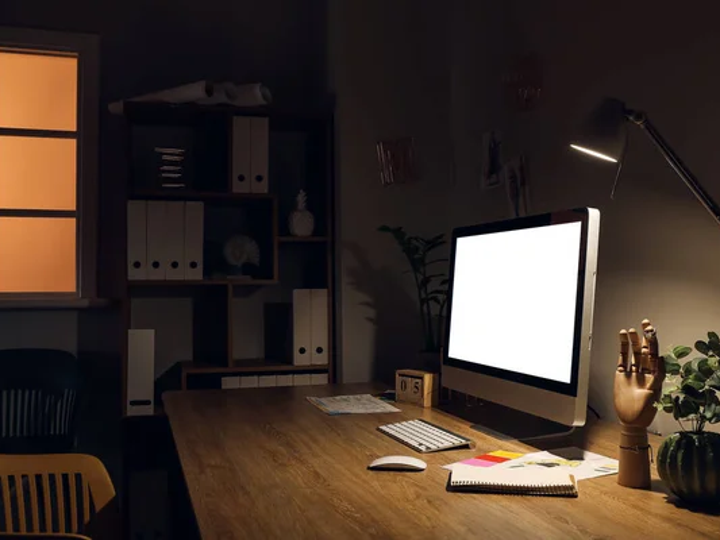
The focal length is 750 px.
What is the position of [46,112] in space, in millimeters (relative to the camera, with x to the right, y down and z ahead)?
(-1443, -724, 3451)

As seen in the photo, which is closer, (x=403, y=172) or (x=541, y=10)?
(x=541, y=10)

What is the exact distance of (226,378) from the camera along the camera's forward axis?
9.66 feet

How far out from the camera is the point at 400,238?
2870 mm

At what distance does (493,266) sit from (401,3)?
66.9 inches

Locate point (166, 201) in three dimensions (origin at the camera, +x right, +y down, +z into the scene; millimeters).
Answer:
(-758, -268, 2944)

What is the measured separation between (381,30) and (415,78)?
24 cm

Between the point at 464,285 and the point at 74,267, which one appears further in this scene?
the point at 74,267

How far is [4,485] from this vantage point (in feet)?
5.65

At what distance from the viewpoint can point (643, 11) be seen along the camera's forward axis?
1904mm

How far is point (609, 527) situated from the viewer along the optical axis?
1.09m

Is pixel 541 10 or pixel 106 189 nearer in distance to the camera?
pixel 541 10

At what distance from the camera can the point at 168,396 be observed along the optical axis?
242 centimetres

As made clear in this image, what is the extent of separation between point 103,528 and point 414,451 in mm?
718

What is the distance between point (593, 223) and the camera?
4.69 ft

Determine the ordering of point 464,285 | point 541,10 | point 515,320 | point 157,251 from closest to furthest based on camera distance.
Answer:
1. point 515,320
2. point 464,285
3. point 541,10
4. point 157,251

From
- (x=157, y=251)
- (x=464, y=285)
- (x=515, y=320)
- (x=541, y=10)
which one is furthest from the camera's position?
(x=157, y=251)

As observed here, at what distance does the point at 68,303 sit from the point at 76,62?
42.8 inches

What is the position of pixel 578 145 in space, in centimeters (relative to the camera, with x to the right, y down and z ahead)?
(42, -24, 144)

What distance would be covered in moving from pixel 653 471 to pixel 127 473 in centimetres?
229

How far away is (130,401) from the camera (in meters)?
2.87

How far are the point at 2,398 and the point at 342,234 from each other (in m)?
1.48

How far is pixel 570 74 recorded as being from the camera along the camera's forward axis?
2.25 metres
